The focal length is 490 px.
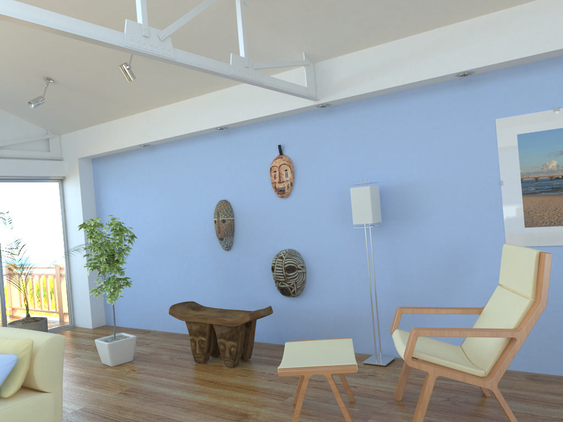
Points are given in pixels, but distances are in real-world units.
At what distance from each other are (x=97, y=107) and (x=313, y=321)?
3.40 meters

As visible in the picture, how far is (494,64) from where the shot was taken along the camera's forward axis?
133 inches

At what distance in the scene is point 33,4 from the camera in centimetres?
393

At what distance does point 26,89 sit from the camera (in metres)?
5.34

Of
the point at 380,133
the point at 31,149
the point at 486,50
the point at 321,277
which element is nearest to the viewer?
the point at 486,50

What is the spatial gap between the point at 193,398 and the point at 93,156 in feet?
12.4

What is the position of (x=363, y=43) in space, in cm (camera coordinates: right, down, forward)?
(64, -133, 385)

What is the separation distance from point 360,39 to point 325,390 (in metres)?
2.67

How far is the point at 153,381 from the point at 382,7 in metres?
3.40

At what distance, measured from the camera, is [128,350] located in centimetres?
460

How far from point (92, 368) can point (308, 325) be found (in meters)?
2.04

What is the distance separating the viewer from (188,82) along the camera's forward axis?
476 cm

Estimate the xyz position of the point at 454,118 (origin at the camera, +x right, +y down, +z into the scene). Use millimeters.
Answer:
(1324, -709, 3732)

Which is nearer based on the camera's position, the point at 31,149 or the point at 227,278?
the point at 227,278

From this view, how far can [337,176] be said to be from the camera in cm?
434

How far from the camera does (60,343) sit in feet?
10.1

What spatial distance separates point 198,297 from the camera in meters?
5.42

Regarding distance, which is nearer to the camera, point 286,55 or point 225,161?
point 286,55

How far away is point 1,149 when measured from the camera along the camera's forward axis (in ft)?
19.4

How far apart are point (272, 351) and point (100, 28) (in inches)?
125

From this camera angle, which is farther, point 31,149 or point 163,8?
point 31,149

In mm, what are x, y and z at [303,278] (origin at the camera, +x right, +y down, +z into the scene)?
(203, 634, 4554)

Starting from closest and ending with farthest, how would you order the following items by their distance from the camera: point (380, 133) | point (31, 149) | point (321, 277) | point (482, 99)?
point (482, 99)
point (380, 133)
point (321, 277)
point (31, 149)
